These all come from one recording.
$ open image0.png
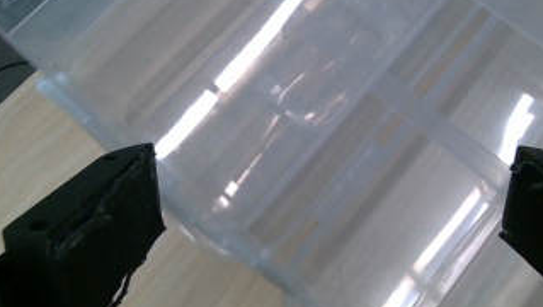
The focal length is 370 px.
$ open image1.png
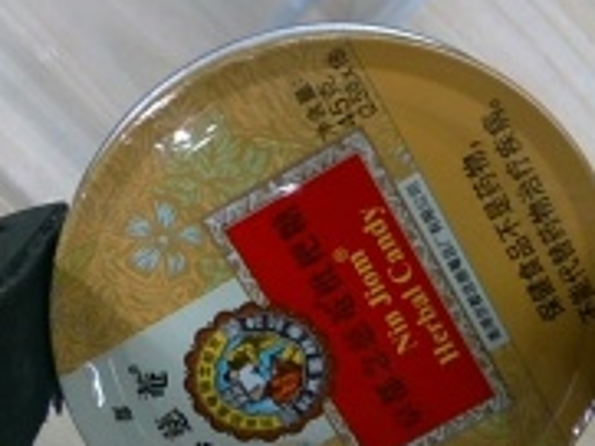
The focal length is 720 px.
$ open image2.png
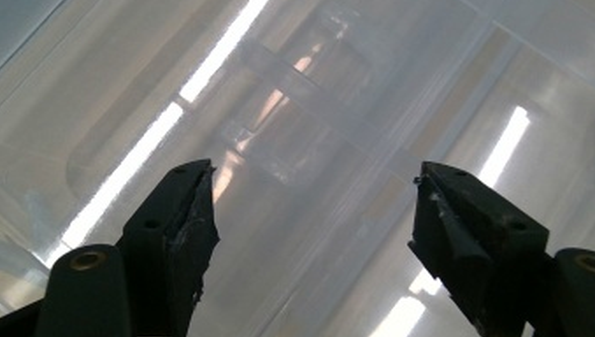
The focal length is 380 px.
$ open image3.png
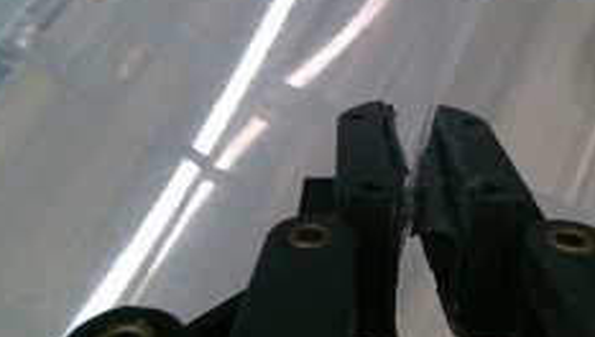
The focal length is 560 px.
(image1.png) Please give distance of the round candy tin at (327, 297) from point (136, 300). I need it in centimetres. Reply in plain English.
My estimate is 2.0 cm.

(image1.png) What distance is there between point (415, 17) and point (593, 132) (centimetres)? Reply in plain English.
The distance is about 8.7 cm.

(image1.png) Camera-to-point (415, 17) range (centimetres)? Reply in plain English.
The depth is 28.1 cm.

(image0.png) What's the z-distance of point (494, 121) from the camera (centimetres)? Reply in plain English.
It's about 29.3 cm away.

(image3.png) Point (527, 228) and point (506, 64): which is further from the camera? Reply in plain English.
Point (506, 64) is the more distant one.

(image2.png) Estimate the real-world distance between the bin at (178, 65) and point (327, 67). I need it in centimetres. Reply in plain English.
The distance is about 10.8 cm.

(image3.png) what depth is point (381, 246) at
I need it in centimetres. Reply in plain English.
Depth: 8.1 cm.

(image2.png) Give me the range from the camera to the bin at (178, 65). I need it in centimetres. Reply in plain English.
About 27.4 cm.

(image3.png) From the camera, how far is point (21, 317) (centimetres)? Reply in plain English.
It's roughly 28.7 cm from the lens.

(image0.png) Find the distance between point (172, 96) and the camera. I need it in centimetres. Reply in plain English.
I'd estimate 31.5 cm.

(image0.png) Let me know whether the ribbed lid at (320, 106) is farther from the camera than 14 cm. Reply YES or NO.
YES

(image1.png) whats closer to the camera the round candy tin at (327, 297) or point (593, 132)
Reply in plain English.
The round candy tin at (327, 297), it seems.

